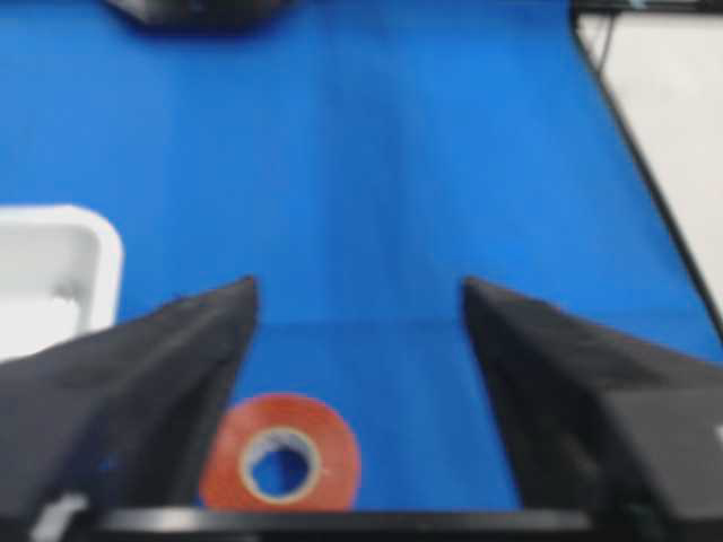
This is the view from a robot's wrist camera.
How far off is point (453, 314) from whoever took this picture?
approximately 43.1 centimeters

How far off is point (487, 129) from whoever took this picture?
approximately 54.5 centimeters

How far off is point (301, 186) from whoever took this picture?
approximately 48.6 centimeters

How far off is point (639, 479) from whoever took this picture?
approximately 8.8 centimeters

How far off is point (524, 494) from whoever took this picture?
approximately 12.5 centimeters

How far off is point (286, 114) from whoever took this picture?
approximately 53.3 centimeters

